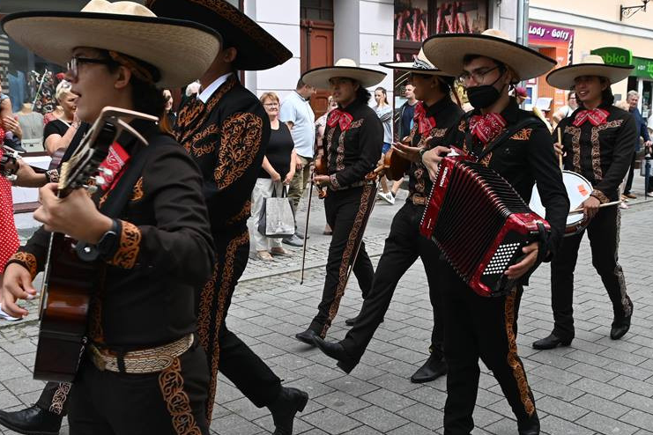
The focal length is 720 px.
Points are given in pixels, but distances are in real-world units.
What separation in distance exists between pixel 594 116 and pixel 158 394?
4.50m

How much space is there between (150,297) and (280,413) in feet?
6.14

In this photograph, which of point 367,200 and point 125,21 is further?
point 367,200

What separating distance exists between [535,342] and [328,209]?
1901 millimetres

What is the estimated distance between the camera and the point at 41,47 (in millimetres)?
2424

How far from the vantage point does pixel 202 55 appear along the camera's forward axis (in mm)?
2294

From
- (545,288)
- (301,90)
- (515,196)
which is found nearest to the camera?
(515,196)

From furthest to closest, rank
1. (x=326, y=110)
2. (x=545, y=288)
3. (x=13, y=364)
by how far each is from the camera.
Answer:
(x=326, y=110) → (x=545, y=288) → (x=13, y=364)

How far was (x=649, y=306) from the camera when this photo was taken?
21.6 ft

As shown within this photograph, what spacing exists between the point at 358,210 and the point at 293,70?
7.16m

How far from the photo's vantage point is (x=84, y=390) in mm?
2183

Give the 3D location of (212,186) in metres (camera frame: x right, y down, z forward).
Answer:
(-0.50, -0.14, 3.15)

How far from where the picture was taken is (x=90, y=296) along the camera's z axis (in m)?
2.04

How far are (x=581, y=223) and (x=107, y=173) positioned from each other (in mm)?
3801

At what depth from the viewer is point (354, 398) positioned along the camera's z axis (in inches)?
176

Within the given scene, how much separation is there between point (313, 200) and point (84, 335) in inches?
410

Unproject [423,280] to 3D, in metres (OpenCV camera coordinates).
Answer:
(1.01, 0.65, 7.49)

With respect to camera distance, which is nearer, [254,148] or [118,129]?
[118,129]

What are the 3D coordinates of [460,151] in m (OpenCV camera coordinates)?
(0.64, -0.32, 3.45)

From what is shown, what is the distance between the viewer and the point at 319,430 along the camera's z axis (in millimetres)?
4040

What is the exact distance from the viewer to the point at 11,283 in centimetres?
210

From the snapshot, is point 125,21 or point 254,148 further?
point 254,148

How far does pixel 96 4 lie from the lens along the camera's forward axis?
235cm
